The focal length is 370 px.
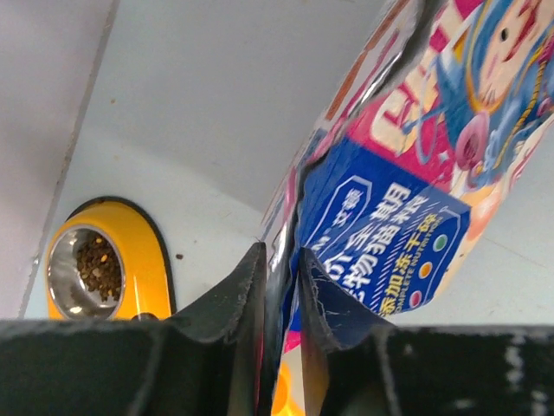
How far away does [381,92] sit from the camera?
13.4 cm

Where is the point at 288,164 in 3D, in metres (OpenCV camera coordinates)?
(0.014, -0.051, 0.439)

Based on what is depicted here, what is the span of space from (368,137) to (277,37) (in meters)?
0.349

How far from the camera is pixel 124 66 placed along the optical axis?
1.736 ft

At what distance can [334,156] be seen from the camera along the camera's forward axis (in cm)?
13.4

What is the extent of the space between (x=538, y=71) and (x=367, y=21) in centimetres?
23.9

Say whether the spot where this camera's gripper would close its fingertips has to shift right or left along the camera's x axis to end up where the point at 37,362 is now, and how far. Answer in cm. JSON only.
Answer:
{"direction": "left", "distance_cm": 2.2}

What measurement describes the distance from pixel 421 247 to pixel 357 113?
0.119 m

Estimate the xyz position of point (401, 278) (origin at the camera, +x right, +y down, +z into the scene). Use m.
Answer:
(0.075, 0.042, 0.221)

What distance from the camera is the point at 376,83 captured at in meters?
0.132

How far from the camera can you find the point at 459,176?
0.658ft

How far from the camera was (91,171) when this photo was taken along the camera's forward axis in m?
0.555

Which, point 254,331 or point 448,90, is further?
point 448,90

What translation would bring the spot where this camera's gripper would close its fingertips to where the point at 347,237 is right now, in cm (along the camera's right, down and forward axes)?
(3.0, -0.5, 1.4)

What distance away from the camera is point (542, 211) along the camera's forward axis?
13.60 inches

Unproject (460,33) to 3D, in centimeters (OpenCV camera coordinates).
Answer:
(7.2, -6.9, 14.4)

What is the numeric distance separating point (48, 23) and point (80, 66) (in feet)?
0.217

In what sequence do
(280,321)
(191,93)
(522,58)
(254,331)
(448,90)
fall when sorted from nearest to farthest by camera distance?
(254,331) < (280,321) < (448,90) < (522,58) < (191,93)

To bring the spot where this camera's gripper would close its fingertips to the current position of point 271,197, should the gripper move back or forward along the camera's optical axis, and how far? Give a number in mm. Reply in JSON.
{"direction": "forward", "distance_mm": 298}

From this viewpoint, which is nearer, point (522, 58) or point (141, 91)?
point (522, 58)

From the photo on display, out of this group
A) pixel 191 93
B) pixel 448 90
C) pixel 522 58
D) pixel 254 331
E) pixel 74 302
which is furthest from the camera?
pixel 74 302

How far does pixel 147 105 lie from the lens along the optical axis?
1.686 feet

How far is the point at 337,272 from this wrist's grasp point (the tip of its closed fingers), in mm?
40

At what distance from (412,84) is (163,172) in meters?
0.418

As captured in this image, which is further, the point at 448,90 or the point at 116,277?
the point at 116,277

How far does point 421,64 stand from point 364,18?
307 millimetres

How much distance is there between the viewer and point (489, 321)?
0.364m
